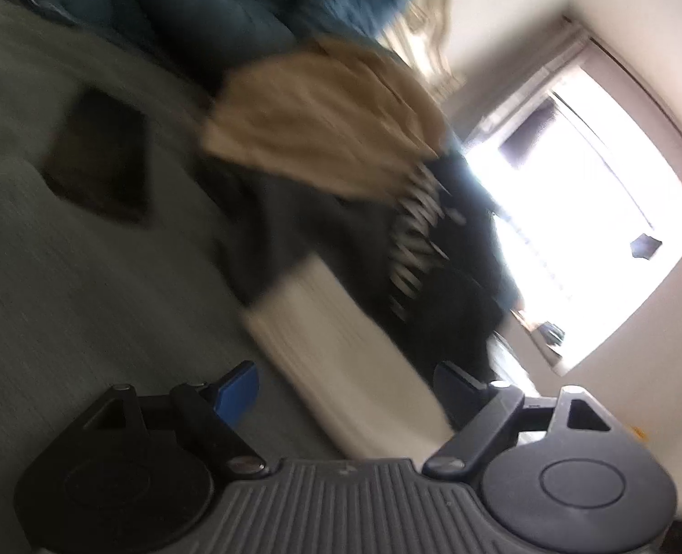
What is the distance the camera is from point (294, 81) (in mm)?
373

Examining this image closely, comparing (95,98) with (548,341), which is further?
(548,341)

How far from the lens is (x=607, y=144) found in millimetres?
1885

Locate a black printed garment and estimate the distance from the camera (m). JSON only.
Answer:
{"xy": [416, 249], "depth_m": 0.285}

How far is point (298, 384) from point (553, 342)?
7.467 ft

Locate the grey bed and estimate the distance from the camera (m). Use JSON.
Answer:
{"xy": [71, 294], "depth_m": 0.110}

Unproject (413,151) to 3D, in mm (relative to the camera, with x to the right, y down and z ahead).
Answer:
(83, -146, 371)

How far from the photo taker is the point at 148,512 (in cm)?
4.3

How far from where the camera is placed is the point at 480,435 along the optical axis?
0.224 feet

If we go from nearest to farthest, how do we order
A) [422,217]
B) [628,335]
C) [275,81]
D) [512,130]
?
[422,217]
[275,81]
[628,335]
[512,130]

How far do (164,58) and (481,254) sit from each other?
0.492m

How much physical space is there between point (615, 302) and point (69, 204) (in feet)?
8.758

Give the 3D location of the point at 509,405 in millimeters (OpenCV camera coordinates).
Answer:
(47, 35, 81)

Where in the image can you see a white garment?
(344, 362)

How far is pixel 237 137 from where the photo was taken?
12.25 inches

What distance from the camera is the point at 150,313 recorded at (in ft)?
0.457

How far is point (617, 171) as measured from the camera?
190.7cm

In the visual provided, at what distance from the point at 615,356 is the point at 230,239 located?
7.798 feet

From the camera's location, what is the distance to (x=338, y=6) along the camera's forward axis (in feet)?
2.035

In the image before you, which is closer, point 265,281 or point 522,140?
point 265,281
